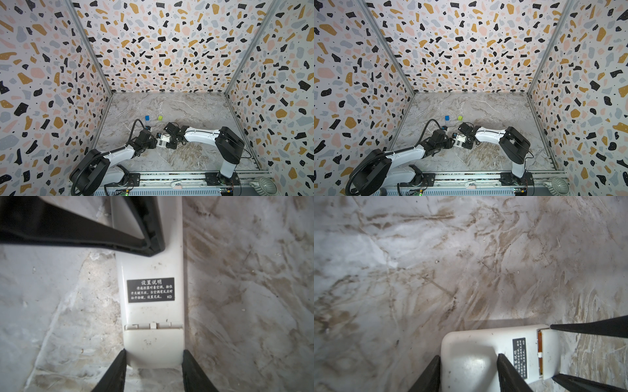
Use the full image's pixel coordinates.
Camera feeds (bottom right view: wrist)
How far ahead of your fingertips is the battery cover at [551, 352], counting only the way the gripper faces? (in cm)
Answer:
2 centimetres
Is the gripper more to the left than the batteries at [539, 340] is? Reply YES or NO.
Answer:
YES
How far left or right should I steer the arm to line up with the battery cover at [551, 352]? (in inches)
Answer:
right 4 inches
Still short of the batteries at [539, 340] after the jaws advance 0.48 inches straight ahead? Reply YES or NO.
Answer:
YES
